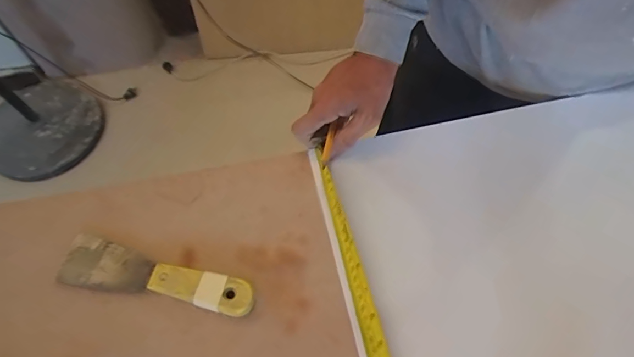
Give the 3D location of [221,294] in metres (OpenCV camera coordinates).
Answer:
(-0.092, 0.111, 0.387)

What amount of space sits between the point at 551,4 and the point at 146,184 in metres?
0.416

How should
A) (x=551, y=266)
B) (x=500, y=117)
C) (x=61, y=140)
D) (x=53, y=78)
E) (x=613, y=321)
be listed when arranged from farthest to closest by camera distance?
1. (x=53, y=78)
2. (x=61, y=140)
3. (x=500, y=117)
4. (x=551, y=266)
5. (x=613, y=321)

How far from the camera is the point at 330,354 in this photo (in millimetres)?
380

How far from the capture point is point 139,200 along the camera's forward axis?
1.428 feet

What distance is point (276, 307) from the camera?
397 millimetres

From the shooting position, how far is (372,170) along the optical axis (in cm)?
47.8

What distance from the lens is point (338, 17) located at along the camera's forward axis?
62.68 inches

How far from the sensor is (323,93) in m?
0.456

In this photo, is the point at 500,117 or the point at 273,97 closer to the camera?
the point at 500,117

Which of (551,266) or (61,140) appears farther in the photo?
(61,140)

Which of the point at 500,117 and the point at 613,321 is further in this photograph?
the point at 500,117

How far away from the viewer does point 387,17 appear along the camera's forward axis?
44.4 centimetres

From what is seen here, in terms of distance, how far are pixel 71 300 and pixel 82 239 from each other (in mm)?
61

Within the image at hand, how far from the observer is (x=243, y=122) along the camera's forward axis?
1.731 metres

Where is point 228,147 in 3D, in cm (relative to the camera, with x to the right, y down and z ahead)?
(-36.9, -13.0, 167.8)

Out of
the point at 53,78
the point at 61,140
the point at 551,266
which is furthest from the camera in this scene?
the point at 53,78

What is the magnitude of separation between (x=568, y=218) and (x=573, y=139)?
0.103 m

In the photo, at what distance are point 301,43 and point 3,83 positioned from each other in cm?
122.9

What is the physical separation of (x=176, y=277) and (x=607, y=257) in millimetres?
455

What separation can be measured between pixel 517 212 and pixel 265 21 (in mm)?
1350

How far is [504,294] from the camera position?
433 millimetres

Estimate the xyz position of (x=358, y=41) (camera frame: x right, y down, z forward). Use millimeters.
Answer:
(49, -163, 476)
